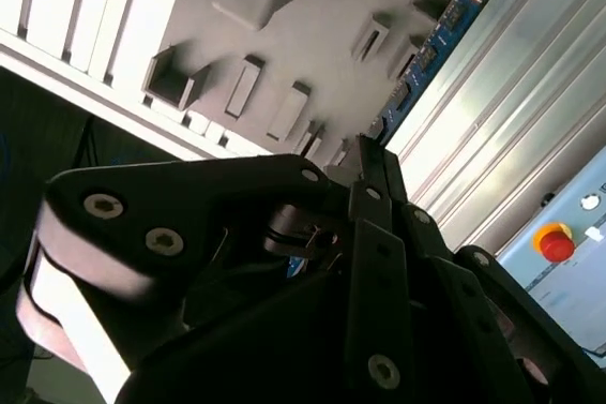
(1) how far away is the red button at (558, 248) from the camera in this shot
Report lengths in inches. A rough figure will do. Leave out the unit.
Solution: 15
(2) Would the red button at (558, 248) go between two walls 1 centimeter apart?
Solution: nope
